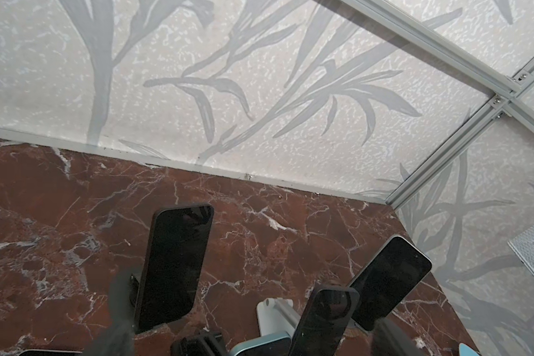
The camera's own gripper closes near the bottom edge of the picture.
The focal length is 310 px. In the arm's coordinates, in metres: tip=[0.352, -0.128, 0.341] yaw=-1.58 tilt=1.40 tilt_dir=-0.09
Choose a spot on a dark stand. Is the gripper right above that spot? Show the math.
Dark stand: pixel (196, 352)
Going straight down, the gripper lands: below the image
Gap right in the image ≈ 0.088 m
Gap up in the image ≈ 0.134 m
Image right, in the arm's axes = (cos(yaw), sin(yaw)) = (cos(-1.58), sin(-1.58)) = (-0.009, -1.000)
Image up, in the arm's axes = (-sin(yaw), cos(yaw)) = (1.000, -0.009)
Move = gap right · image right + gap up · image up = 0.088 · (-0.009, -1.000) + 0.134 · (1.000, -0.009) = (0.133, -0.089) m
New position = tip + move = (0.352, -0.128) + (0.133, -0.089) = (0.485, -0.217) m
Length of the move = √(0.133² + (-0.089)²) = 0.160 m
Lined up (within 0.02 m)? 0.160 ≥ 0.02, so no
